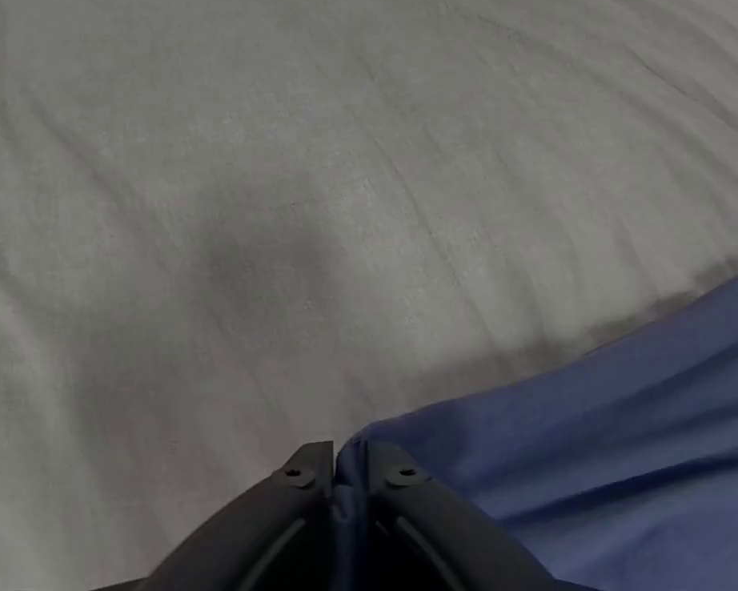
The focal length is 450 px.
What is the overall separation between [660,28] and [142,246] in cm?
38.2

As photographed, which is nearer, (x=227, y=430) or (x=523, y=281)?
(x=227, y=430)

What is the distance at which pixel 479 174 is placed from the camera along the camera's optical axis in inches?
7.40

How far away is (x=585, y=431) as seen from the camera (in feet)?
0.460

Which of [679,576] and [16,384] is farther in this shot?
[16,384]

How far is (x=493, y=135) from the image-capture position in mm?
199

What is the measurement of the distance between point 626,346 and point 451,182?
0.096 meters

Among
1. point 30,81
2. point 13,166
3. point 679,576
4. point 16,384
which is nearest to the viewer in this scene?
point 679,576

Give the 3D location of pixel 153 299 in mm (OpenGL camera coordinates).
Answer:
(-80, -3, -158)

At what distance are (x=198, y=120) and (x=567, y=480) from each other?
21.7 cm

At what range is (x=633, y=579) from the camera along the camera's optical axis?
0.392 ft

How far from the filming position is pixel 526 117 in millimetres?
206

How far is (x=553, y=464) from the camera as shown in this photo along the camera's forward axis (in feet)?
0.449

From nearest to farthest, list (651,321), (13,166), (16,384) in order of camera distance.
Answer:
(16,384), (651,321), (13,166)

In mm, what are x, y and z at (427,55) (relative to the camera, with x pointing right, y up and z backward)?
(34, 131, -227)

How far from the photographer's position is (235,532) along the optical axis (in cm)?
7.3

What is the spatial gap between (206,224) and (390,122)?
3.75 inches

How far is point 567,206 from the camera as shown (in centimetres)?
18.2

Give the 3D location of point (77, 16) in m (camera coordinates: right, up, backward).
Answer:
(-0.227, 0.213, -0.259)

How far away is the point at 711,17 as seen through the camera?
29.4 cm

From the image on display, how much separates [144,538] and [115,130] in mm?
187

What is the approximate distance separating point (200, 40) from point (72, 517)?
10.11 inches

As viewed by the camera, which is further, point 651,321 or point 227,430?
point 651,321
